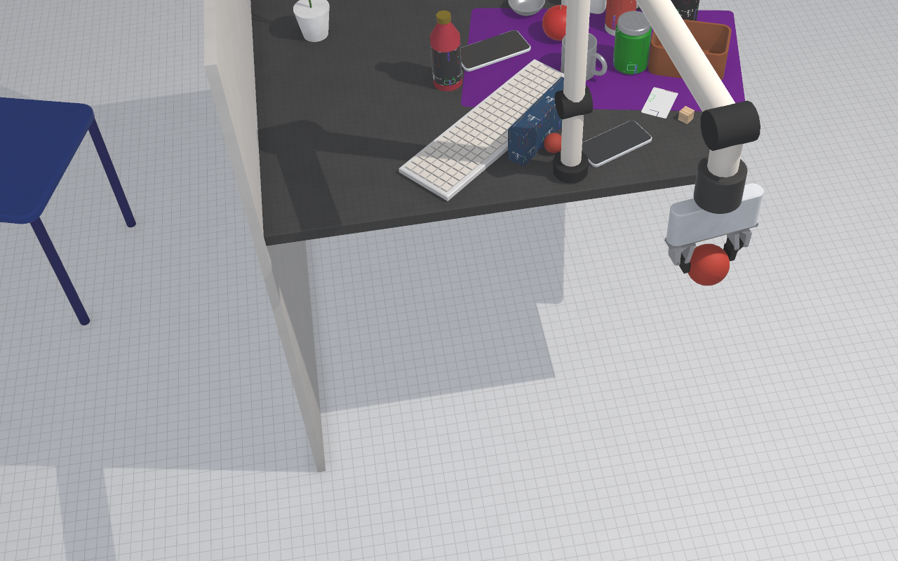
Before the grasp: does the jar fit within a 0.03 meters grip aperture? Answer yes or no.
No.

